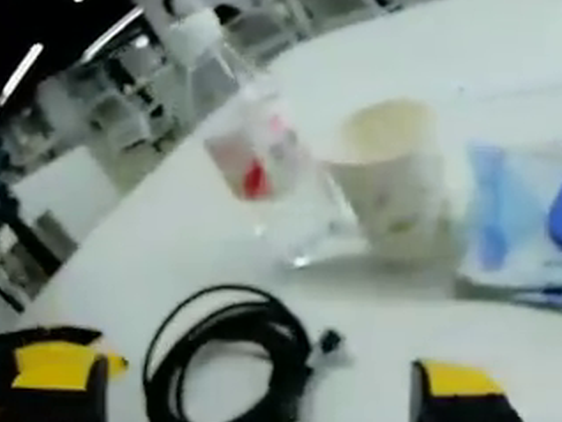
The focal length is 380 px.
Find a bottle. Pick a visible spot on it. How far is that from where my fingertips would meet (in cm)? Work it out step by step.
Where the fingertips would meet: at (284, 351), depth ≈ 12.8 cm
Bottle: at (292, 200), depth ≈ 22.5 cm
Ahead = object depth − fingertip depth = 22.5 − 12.8 = 9.7 cm
Right of the fingertips ≈ 1.2 cm
Down from the fingertips ≈ -5.4 cm
Straight-line distance = √(ahead² + right² + down²) = √(9.7² + 1.2² + (-5.4)²) = 11.2 cm
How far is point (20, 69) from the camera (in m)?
4.290
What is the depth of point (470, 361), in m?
0.141
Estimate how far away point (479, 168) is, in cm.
19.6
